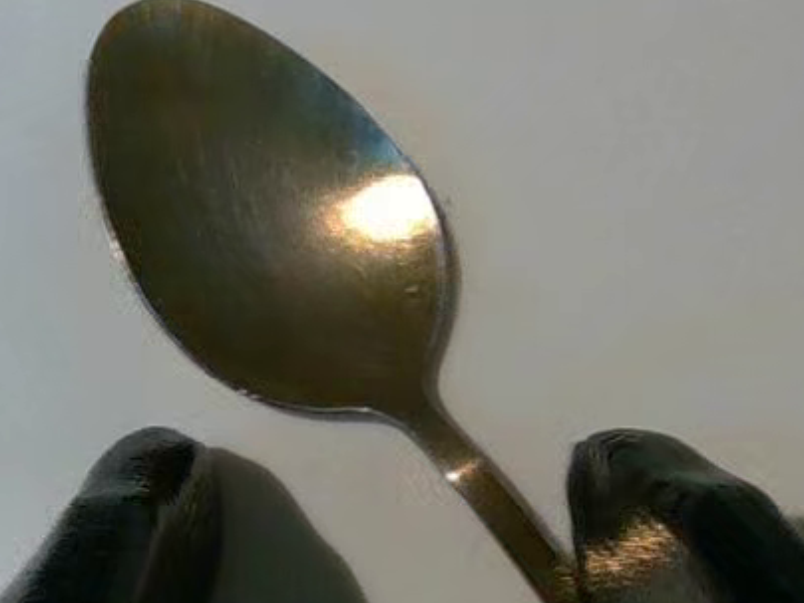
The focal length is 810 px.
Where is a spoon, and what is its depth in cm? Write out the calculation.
Position in the image: (295, 291)
Edge pixels: (257, 399), (443, 214)
Apparent size = sqrt((443 - 257)^2 + (399 - 214)^2) = 262 px
Physical size: about 3.8 cm
Depth = focal length * physical size / apparent size = 810 * 3.8 / 262 = 11.7 cm
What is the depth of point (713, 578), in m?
0.071
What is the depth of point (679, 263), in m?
0.108
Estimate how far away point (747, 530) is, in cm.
7.4
